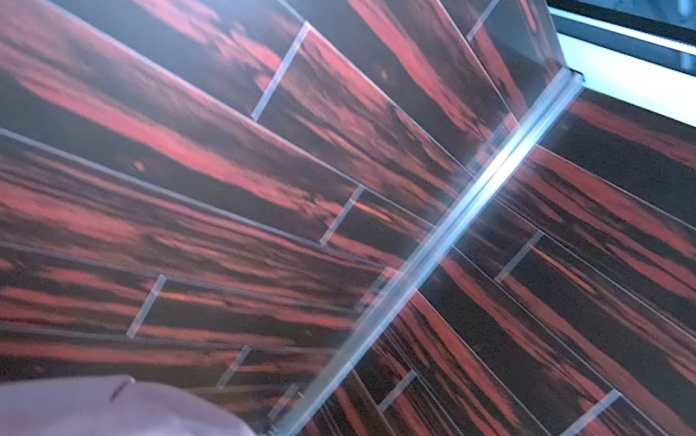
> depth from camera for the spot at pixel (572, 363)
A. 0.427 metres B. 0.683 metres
B
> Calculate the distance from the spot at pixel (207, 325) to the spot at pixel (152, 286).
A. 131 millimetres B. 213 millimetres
A
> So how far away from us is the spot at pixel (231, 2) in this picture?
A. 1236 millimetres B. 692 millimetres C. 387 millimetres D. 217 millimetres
C
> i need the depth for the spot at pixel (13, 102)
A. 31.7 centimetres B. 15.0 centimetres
A
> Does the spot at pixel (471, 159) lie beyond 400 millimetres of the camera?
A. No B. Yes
B
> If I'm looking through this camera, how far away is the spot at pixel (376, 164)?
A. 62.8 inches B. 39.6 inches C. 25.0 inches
C
